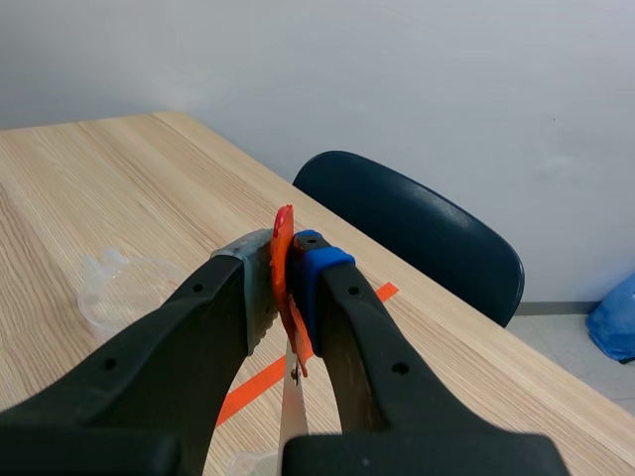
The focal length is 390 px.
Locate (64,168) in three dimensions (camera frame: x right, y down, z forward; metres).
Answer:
(-0.422, -0.111, 0.626)

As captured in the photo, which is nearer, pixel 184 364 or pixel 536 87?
pixel 184 364

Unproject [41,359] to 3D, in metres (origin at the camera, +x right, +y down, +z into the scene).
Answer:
(-0.273, 0.120, 0.370)

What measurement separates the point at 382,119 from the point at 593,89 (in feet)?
1.930

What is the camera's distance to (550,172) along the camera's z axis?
3.904ft

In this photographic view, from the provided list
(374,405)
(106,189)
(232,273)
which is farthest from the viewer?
(106,189)

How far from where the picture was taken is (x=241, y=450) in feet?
1.121

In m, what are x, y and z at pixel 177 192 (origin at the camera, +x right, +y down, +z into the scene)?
(-0.240, -0.071, 0.636)

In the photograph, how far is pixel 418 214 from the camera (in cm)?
65.5

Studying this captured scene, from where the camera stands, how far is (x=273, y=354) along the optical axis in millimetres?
427

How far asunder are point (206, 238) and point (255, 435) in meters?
0.296

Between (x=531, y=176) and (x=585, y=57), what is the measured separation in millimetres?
349

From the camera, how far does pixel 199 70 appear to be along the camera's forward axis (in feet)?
2.761

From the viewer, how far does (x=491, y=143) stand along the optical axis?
1.090m

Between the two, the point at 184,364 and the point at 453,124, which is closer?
the point at 184,364

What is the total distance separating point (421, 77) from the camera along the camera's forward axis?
3.065ft

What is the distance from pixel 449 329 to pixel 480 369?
0.062m

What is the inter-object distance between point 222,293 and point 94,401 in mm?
37

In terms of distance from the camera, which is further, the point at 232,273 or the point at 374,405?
the point at 232,273

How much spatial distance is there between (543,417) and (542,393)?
0.117 feet

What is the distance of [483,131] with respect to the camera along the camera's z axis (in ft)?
3.481

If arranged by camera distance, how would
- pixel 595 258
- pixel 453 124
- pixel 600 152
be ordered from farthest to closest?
pixel 595 258, pixel 600 152, pixel 453 124

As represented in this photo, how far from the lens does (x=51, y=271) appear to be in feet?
1.501
